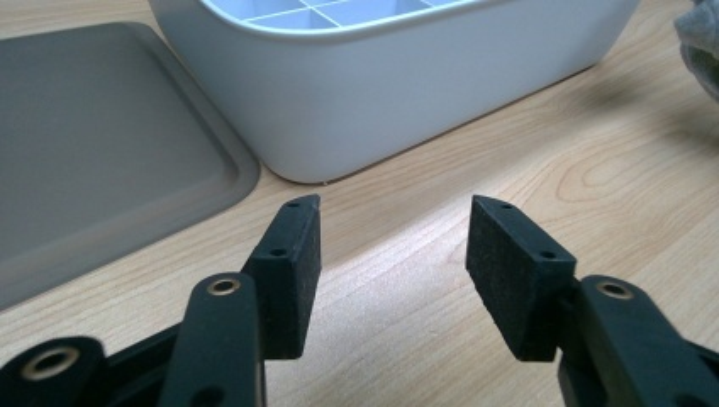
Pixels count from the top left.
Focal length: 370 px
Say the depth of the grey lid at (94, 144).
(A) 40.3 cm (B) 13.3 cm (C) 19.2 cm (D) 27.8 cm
C
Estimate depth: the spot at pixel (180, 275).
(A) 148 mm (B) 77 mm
A
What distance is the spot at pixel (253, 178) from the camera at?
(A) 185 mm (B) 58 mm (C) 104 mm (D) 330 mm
A
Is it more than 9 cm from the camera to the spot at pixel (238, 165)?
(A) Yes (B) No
A
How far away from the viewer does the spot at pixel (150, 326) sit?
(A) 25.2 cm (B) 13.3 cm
B
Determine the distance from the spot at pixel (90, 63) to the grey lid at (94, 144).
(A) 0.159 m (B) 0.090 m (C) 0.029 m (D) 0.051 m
B
